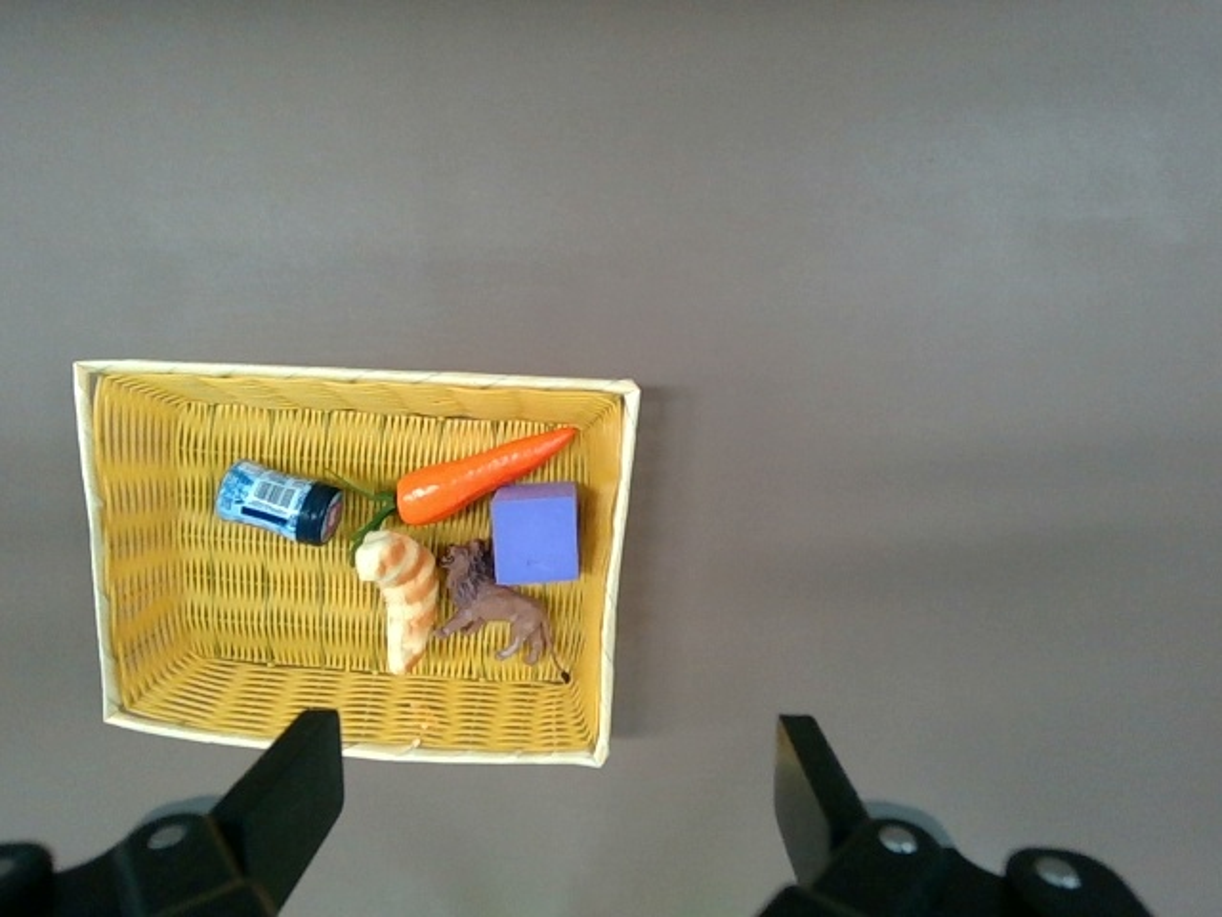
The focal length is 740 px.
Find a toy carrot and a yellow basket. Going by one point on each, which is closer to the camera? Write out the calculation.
Toy carrot: at (434, 491), depth ≈ 54.8 cm
Yellow basket: at (235, 625), depth ≈ 60.5 cm
Compare the depths: 54.8 < 60.5
Closer to the camera: toy carrot
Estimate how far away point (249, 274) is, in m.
0.559
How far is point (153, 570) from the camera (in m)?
0.574
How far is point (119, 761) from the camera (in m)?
0.630
